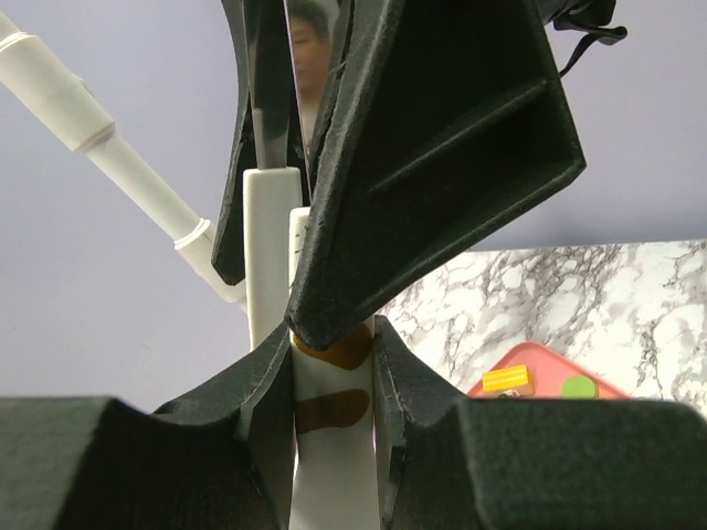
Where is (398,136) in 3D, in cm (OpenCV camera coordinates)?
(0.9, -2.8, 9.1)

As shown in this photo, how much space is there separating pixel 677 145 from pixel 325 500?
672mm

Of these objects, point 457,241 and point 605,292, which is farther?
point 605,292

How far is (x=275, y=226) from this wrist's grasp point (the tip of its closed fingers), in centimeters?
4.2

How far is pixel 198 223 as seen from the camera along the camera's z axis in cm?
32.1

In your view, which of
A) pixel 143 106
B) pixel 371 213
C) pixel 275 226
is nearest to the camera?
pixel 371 213

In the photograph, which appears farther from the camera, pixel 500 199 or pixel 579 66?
pixel 579 66

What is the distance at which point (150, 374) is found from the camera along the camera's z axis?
2.113ft

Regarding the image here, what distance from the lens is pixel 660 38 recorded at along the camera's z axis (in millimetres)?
500

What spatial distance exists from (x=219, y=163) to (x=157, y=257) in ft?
0.621

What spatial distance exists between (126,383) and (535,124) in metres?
0.671

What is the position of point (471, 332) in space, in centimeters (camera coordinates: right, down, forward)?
(19.6, 10.8, 74.6)

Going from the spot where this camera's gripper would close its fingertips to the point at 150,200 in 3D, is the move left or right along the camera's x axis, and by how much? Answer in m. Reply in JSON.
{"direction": "left", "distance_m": 0.138}

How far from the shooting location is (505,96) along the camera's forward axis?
0.319 ft

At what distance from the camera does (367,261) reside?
9.4 cm

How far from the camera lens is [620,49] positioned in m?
0.528

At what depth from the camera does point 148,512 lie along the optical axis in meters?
0.044

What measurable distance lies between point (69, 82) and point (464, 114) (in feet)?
0.901

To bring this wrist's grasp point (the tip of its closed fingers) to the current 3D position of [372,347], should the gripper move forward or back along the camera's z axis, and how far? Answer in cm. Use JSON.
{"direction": "back", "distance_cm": 3.1}

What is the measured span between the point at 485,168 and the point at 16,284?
638mm

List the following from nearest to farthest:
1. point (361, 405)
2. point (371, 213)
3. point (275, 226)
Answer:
point (371, 213) < point (361, 405) < point (275, 226)

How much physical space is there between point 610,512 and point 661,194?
0.760m

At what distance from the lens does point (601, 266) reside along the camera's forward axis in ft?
2.254

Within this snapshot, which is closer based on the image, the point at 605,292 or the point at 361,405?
the point at 361,405

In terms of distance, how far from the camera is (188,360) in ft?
2.244

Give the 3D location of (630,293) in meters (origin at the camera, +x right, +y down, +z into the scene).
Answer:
(0.399, 0.033, 0.626)

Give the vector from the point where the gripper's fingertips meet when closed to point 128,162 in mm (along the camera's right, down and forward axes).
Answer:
(-147, -91, 140)
